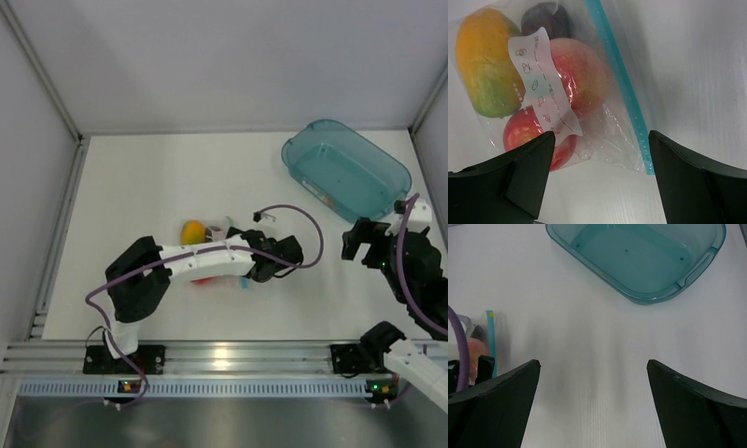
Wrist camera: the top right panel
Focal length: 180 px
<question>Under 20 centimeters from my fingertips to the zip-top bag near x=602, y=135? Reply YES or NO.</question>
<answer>YES</answer>
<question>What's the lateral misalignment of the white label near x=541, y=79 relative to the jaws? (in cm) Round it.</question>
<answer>Best guess: 5 centimeters to the left.</answer>
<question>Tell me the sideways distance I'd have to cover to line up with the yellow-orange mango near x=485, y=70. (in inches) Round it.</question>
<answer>For the yellow-orange mango near x=485, y=70: 4 inches to the left.</answer>
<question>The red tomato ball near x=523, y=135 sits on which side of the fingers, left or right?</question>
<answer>The red tomato ball near x=523, y=135? left.</answer>
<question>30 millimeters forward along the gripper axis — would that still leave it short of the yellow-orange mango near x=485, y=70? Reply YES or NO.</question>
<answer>YES</answer>
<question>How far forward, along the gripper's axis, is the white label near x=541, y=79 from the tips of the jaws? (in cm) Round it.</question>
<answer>Looks like 3 centimeters.</answer>
